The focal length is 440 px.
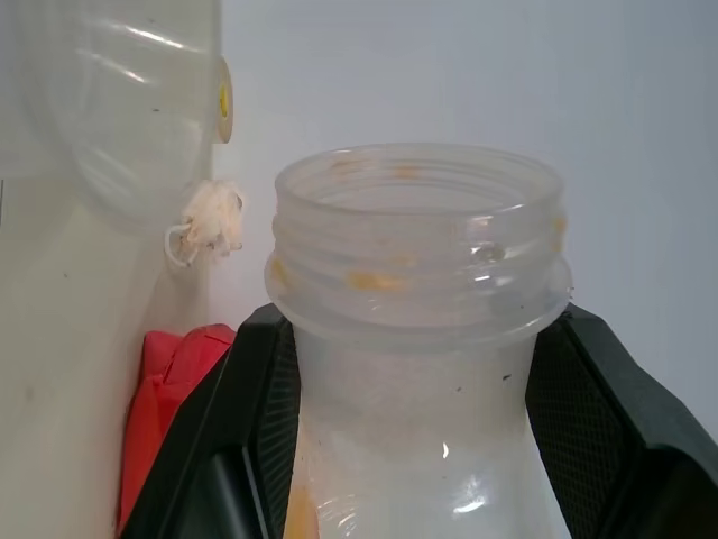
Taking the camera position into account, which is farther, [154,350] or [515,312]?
[154,350]

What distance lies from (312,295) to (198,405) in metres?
0.025

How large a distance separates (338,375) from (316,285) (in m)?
0.017

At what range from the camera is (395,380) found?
7.6 centimetres

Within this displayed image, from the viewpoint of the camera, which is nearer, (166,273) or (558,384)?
(558,384)

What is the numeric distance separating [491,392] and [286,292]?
4.1cm

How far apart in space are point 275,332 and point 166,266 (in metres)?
0.452

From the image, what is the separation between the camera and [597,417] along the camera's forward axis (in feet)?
0.210

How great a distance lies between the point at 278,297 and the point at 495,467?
5.8 centimetres

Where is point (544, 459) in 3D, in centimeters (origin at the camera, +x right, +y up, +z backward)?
(3.4, -3.4, -7.8)

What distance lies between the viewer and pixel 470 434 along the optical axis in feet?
0.278

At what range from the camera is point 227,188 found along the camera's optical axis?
0.532 meters

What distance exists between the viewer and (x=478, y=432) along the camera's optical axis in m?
0.085

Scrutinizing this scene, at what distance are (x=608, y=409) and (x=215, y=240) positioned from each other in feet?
1.649

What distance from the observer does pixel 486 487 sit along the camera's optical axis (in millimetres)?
94

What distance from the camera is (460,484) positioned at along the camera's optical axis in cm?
9.2

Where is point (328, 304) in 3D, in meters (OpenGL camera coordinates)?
(-0.004, -0.006, -0.074)

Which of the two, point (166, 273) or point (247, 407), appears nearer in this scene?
point (247, 407)

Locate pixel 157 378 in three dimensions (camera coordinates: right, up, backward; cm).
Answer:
(-17.7, -10.0, -40.1)

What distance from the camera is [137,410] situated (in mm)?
394

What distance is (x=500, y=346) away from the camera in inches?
2.90
